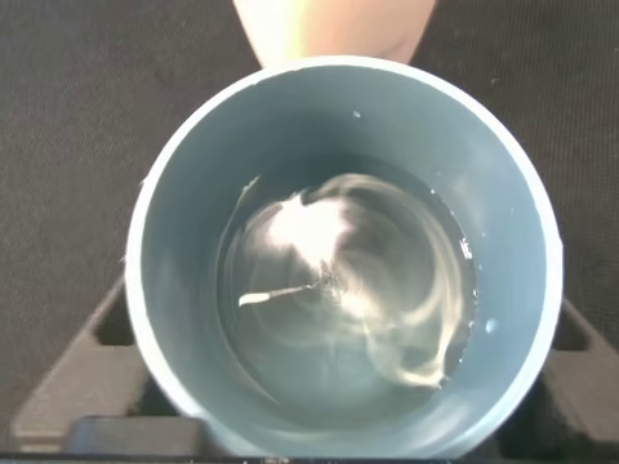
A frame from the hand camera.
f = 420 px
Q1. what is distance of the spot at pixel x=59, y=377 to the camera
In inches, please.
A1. 3.0

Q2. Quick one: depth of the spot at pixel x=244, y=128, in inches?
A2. 3.8

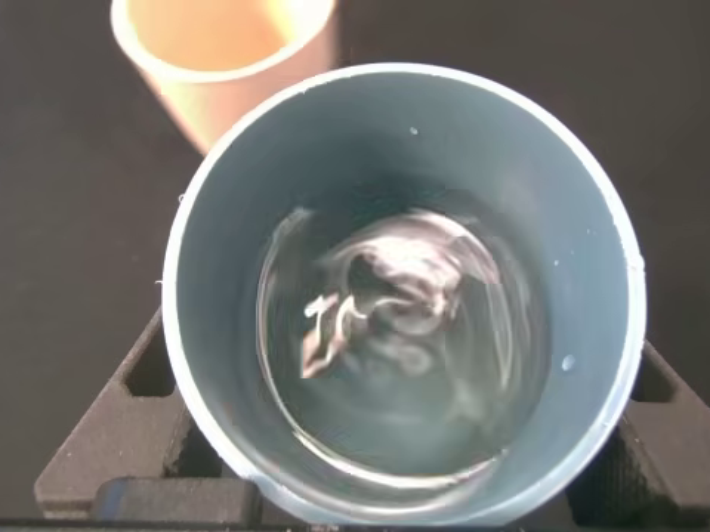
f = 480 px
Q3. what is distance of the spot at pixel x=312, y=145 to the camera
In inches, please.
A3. 4.4

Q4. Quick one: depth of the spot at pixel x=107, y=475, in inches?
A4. 3.1

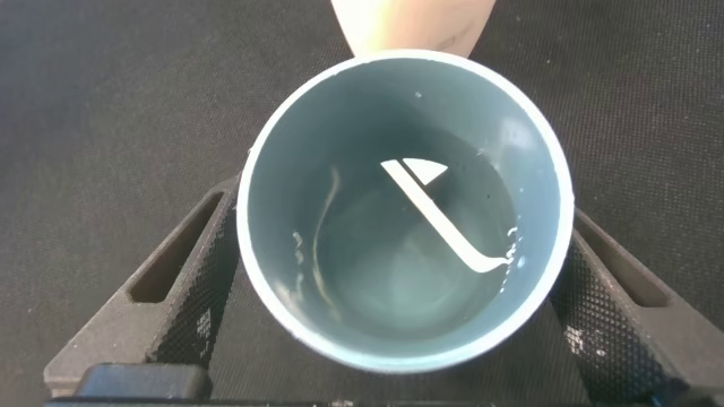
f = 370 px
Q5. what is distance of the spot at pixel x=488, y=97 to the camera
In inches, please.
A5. 3.6

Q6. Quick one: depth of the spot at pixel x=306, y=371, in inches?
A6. 6.4

